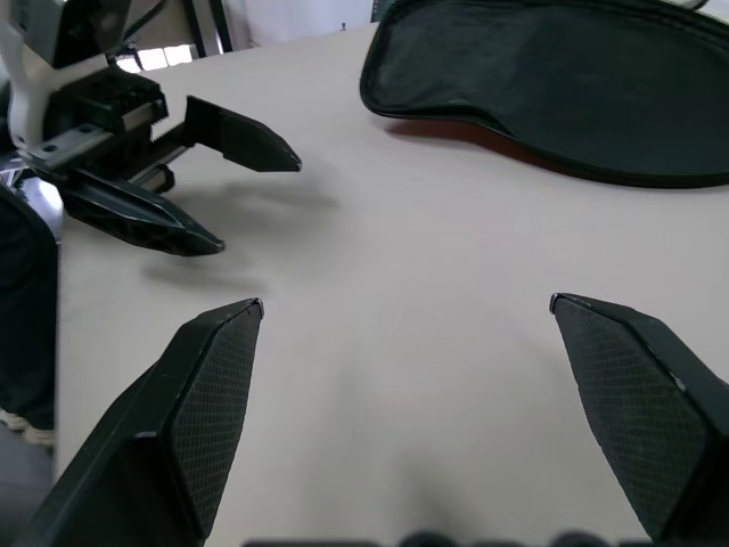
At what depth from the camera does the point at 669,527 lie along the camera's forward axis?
6.4 centimetres

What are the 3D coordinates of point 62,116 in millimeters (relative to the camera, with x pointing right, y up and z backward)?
(-136, 72, -203)

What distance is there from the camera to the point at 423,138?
0.340m

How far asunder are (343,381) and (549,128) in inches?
8.26

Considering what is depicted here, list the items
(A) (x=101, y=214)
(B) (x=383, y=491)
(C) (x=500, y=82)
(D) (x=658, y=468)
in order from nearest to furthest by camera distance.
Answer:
(D) (x=658, y=468) → (B) (x=383, y=491) → (A) (x=101, y=214) → (C) (x=500, y=82)

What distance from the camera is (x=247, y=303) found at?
0.320ft

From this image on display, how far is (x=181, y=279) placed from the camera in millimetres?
226

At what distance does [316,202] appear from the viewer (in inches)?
10.82

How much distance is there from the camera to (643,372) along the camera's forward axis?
7.0 cm

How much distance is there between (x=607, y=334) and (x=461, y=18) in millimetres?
328

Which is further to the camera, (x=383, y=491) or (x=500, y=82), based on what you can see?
(x=500, y=82)

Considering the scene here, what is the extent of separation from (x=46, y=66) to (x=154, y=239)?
8.5 centimetres

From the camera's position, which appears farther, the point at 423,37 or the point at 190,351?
the point at 423,37

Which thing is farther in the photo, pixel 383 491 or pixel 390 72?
pixel 390 72

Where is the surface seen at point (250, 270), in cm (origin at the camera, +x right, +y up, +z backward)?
(-5.5, 0.1, -22.8)

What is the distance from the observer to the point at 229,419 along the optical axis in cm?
8.0

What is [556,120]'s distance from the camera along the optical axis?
10.94 inches

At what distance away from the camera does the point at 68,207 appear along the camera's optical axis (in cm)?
20.6

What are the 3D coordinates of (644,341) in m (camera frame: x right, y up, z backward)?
(0.047, -0.011, -0.072)

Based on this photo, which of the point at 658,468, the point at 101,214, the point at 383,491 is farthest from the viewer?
the point at 101,214

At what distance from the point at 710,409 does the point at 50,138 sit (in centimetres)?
25.1

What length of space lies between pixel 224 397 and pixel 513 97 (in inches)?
11.07

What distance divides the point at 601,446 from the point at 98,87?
24.3 centimetres
